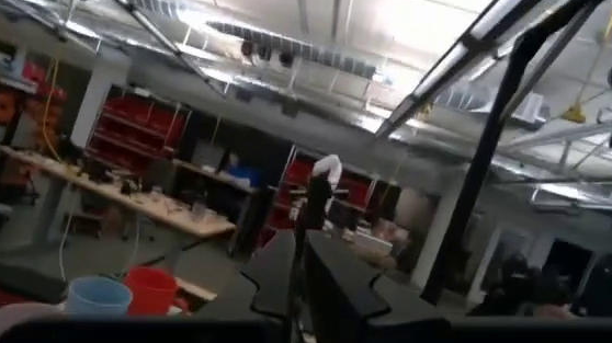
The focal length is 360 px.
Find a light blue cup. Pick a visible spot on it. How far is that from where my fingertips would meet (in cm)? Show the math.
Where the fingertips would meet: pixel (305, 250), depth ≈ 11.0 cm
Light blue cup: pixel (108, 290), depth ≈ 49.1 cm
Ahead = object depth - fingertip depth = 49.1 - 11.0 = 38.1 cm
Right of the fingertips ≈ -23.9 cm
Down from the fingertips ≈ 12.3 cm
Straight-line distance = sqrt(ahead^2 + right^2 + down^2) = sqrt(38.1^2 + (-23.9)^2 + 12.3^2) = 46.6 cm
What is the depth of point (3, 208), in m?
3.067
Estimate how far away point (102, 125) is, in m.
4.961
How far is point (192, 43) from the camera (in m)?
4.819
